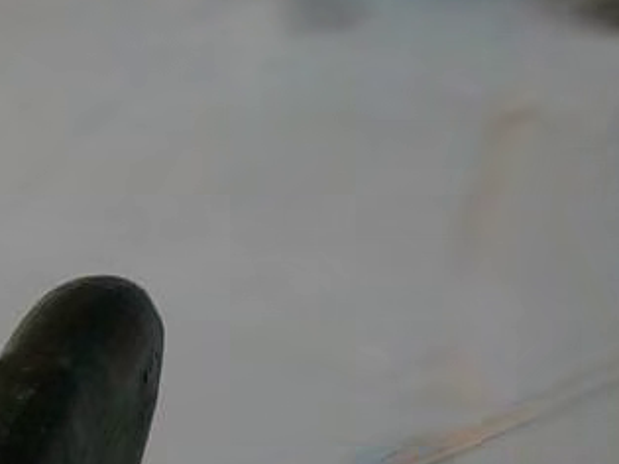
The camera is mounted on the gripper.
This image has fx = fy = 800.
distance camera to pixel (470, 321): 6.3 in
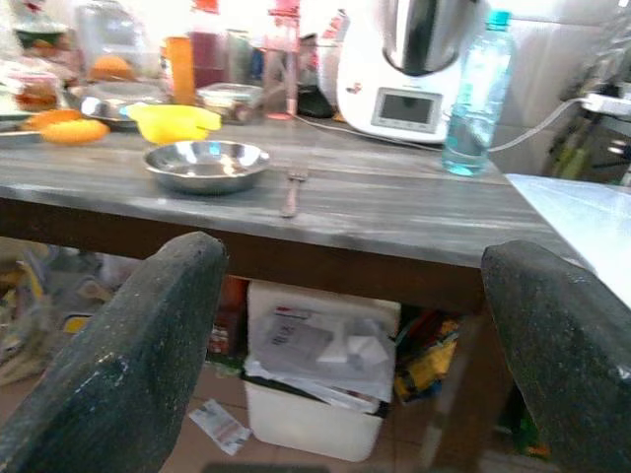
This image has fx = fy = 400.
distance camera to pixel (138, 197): 17.1 in
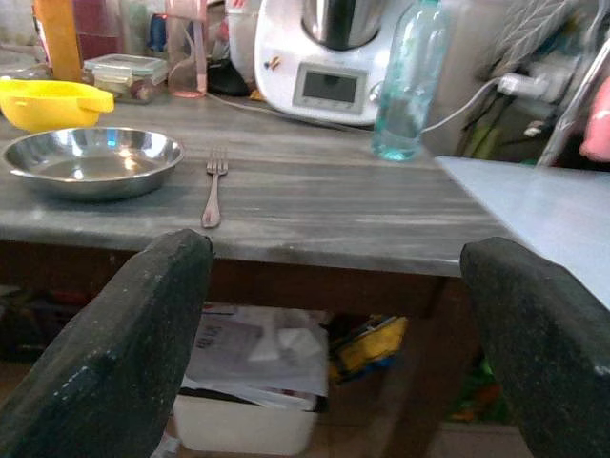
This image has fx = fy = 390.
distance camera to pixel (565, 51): 27.0 in
